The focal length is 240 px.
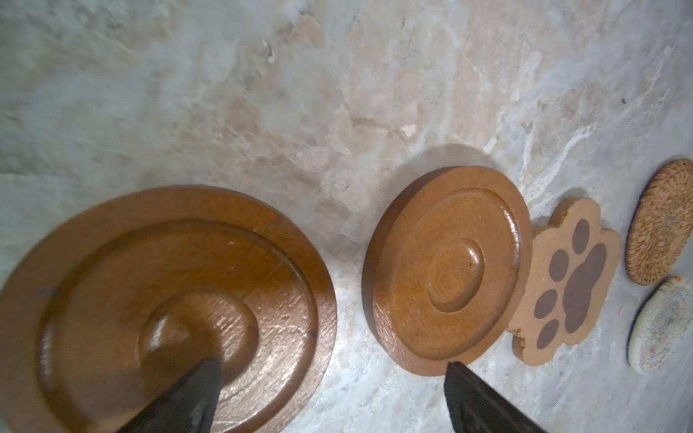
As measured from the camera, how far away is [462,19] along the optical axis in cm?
12.6

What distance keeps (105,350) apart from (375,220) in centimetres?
11.7

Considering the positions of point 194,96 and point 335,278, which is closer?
point 194,96

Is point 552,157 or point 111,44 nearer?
point 111,44

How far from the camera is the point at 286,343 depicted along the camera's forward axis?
10.7 centimetres

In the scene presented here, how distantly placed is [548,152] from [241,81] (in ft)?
0.613

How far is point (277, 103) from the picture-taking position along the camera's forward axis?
0.316ft

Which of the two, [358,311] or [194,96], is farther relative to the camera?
[358,311]

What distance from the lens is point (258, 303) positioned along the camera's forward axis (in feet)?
0.326

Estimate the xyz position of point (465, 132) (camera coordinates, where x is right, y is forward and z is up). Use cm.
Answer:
(6.4, 13.8, 4.2)

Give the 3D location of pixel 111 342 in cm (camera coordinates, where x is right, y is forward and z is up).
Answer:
(-8.4, 8.0, -4.2)

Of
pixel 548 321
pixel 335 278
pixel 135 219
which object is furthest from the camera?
pixel 548 321

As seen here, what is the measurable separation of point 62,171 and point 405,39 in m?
0.137

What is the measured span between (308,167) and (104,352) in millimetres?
98

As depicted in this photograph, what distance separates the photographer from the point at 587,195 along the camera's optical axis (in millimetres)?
195

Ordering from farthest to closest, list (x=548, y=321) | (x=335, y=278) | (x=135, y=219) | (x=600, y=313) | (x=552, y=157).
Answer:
(x=600, y=313) > (x=548, y=321) > (x=552, y=157) > (x=335, y=278) > (x=135, y=219)

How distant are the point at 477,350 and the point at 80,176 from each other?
0.707 ft

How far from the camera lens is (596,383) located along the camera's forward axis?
26.3 centimetres

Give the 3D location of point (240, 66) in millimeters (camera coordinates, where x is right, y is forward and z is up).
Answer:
(-39, 90, 51)

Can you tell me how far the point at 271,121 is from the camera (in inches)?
3.80

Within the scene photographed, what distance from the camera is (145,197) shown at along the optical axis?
7.4 centimetres

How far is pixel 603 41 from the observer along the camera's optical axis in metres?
0.171

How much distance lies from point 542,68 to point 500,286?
12.4 centimetres
